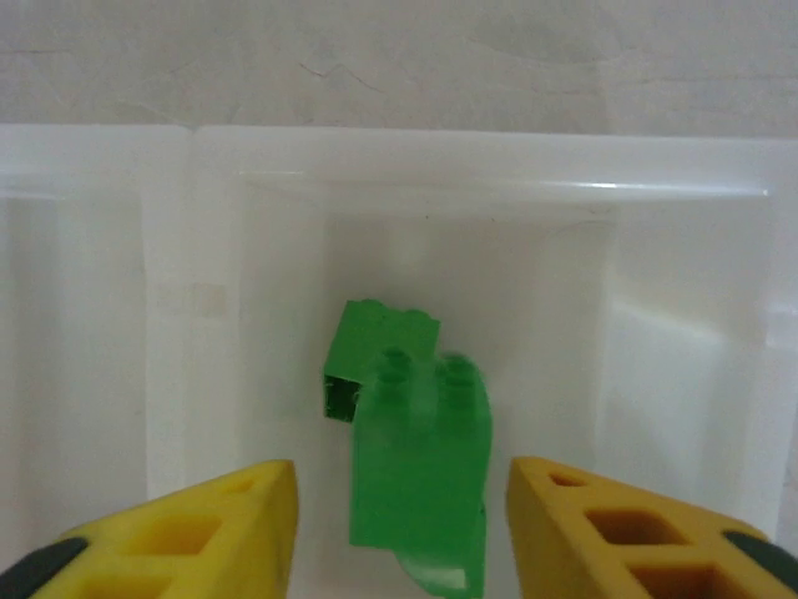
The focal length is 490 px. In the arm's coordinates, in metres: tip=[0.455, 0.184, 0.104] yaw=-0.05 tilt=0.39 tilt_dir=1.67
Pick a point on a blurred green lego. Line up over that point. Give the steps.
Blurred green lego: at (422, 481)
Where the gripper would land: (406, 446)
Gap right in the picture ~ 0.003 m
Gap up in the picture ~ -0.009 m
Picture right, in the arm's axes = (cos(yaw), sin(yaw)) = (cos(-0.05), sin(-0.05)) = (0.999, -0.050)
Picture up, in the arm's axes = (-sin(yaw), cos(yaw)) = (0.050, 0.999)
Move = gap right * picture right + gap up * picture up = 0.003 * (0.999, -0.050) + (-0.009) * (0.050, 0.999) = (0.003, -0.009) m
Target = tip + move = (0.455, 0.184) + (0.003, -0.009) = (0.458, 0.175) m
Length of the move = sqrt(0.003**2 + (-0.009)**2) = 0.009 m
Lined up to begin with (within 0.02 m)? 0.009 < 0.02, so yes
